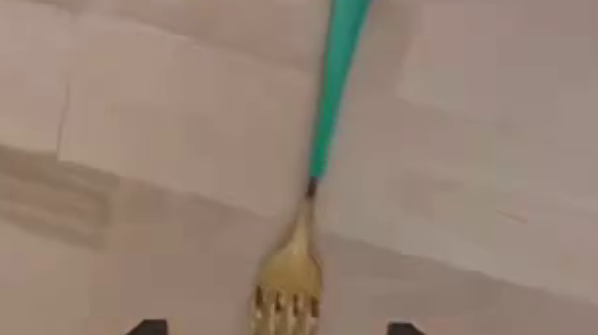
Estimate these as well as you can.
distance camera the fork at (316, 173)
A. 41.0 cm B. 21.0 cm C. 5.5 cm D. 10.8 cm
B
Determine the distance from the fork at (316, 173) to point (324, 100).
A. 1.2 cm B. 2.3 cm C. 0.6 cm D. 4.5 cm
B
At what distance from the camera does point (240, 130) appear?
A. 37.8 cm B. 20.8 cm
B
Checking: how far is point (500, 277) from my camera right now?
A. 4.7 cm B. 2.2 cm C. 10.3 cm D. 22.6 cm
D
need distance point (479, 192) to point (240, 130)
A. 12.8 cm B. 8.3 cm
B
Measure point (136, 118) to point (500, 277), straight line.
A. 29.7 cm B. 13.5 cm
B
